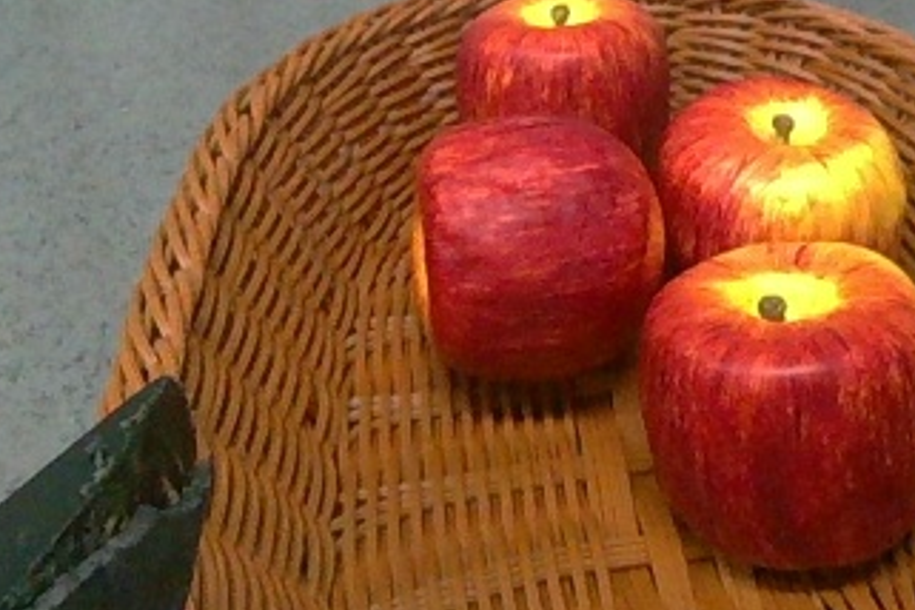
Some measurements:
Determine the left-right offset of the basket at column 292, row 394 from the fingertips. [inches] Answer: 3 inches to the left
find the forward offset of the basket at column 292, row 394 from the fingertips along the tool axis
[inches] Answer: 5 inches
